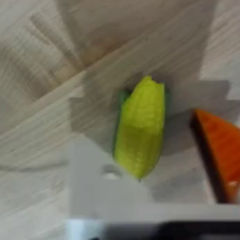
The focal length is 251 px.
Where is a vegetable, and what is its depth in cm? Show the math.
Pixel: (140, 127)
Opposite edges: (118, 123), (163, 131)
Size in pixels = sqrt((163 - 118)^2 + (131 - 123)^2) = 46 px
Physical size: about 3.0 cm
Distance from the camera = focal length * physical size / size in pixels = 251 * 3.0 / 46 = 16.4 cm
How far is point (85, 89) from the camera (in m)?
0.181
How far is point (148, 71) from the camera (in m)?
0.176
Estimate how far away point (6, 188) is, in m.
0.225
